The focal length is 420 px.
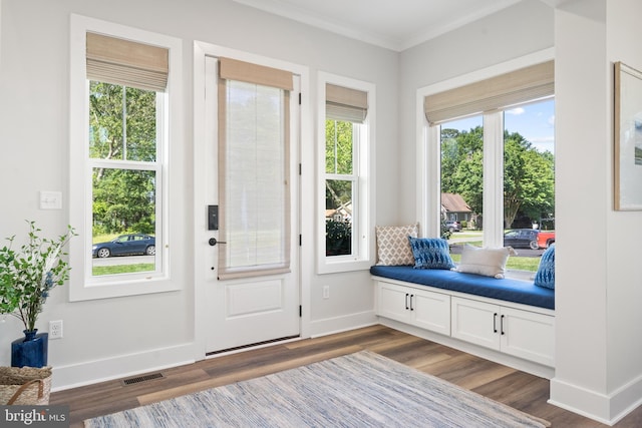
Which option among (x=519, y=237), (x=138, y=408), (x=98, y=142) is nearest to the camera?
(x=138, y=408)

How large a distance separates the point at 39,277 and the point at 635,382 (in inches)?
147

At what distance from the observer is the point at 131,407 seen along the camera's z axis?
8.56 ft

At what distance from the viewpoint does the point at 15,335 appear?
2.73m

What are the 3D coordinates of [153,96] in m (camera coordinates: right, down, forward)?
(-1.32, -0.93, 3.33)

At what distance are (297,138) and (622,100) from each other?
8.20 feet

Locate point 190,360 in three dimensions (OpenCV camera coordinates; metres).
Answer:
(-1.05, 1.17, 3.36)

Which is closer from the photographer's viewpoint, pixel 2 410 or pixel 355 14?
pixel 2 410

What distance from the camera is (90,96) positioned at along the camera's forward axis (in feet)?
10.1

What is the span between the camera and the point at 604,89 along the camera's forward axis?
7.98 ft

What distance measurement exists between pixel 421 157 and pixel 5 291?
372 cm

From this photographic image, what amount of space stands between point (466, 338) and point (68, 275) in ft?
10.2

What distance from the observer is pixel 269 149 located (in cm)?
380

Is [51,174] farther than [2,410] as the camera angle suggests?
Yes

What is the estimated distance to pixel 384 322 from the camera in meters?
4.48

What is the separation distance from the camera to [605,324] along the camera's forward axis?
7.96ft

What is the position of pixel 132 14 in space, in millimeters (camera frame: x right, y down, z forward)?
(-1401, -1487, 3131)

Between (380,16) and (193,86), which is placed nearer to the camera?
(193,86)

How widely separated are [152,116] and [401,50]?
2832 millimetres

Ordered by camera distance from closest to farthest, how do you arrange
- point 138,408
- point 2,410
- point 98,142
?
point 2,410
point 138,408
point 98,142

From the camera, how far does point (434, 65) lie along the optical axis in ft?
14.3

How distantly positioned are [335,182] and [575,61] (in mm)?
2368

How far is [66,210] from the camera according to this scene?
2.89m
